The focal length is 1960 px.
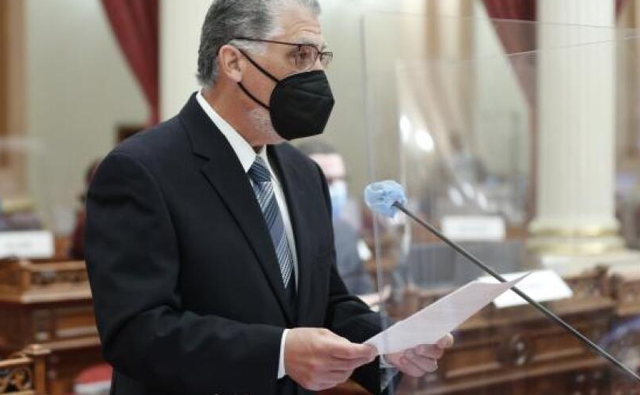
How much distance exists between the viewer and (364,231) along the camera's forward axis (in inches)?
599

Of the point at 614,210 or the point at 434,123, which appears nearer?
the point at 614,210

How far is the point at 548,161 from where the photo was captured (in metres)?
9.46

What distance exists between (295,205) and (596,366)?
2.64 meters

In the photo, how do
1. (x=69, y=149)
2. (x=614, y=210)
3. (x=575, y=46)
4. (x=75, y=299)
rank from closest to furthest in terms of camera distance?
1. (x=575, y=46)
2. (x=614, y=210)
3. (x=75, y=299)
4. (x=69, y=149)

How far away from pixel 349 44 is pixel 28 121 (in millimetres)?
5192

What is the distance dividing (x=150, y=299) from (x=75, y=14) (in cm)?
2440

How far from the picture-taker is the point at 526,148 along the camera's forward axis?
1279 cm

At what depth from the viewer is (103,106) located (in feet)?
93.0

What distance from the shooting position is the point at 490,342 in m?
7.53

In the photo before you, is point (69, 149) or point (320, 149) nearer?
point (320, 149)

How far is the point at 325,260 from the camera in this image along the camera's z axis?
3877 millimetres

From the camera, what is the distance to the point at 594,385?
5944mm

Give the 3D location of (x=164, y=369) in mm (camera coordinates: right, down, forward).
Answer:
(-257, 283, 3231)

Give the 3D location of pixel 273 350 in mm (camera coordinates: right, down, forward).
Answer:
(-78, 255, 3268)

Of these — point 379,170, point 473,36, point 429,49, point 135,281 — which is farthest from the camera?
point 429,49

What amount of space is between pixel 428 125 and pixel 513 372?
3512 mm

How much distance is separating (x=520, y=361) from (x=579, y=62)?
2.21 meters

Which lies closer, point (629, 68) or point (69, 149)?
point (629, 68)

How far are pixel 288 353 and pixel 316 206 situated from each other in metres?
0.76

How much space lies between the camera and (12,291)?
10.5 metres

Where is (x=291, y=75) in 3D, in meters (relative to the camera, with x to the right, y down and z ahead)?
(-0.05, -0.23, 3.72)

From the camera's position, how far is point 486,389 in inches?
278
